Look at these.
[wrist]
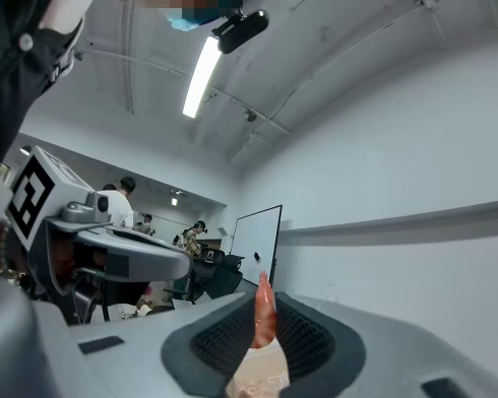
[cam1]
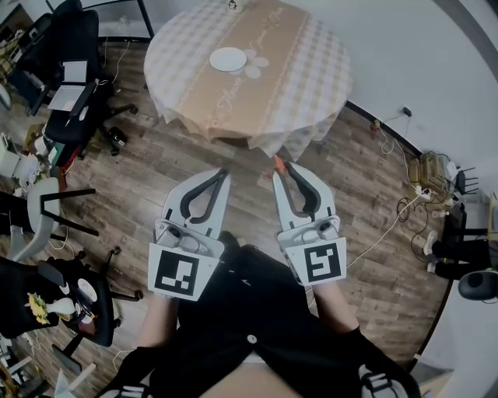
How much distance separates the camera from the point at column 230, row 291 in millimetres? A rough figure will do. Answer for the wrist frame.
1148
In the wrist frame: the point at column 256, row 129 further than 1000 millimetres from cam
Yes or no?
yes
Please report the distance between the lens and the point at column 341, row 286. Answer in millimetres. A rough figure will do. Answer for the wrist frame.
958
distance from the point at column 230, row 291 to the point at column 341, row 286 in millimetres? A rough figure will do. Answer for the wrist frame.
905
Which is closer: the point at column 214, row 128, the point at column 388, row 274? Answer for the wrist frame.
point at column 388, row 274
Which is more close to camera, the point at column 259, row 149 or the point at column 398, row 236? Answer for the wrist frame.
point at column 398, row 236
